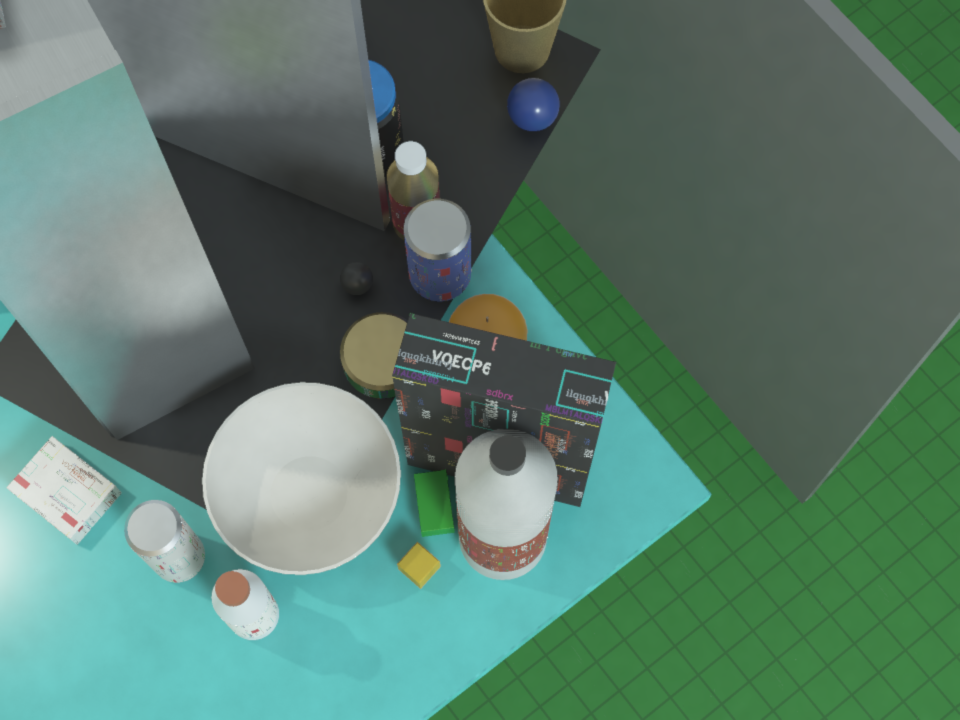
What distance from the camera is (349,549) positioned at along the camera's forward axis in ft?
4.97

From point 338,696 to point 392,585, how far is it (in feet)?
0.39

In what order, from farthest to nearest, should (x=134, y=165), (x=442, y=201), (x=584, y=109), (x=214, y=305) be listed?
1. (x=584, y=109)
2. (x=442, y=201)
3. (x=214, y=305)
4. (x=134, y=165)

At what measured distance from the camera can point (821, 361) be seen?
2023mm

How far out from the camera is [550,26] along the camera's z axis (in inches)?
63.93

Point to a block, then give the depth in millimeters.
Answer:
(418, 565), 1513 millimeters

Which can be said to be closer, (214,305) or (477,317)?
(214,305)

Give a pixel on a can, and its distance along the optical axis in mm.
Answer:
(373,353), 1578 mm

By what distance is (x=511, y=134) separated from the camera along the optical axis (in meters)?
1.70

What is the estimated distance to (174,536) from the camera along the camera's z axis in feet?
4.65

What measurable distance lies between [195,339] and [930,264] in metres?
0.76

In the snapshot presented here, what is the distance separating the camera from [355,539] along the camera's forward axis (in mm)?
1526

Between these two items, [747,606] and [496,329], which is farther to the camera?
[747,606]

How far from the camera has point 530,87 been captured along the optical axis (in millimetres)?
1654

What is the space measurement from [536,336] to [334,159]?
0.923 feet

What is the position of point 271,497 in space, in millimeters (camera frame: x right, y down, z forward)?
(-210, 139, 1561)

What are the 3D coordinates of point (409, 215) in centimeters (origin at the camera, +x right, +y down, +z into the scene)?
(-7.0, -14.3, 153.5)

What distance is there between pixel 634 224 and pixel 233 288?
2.725 ft

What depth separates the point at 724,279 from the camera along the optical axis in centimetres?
213.2
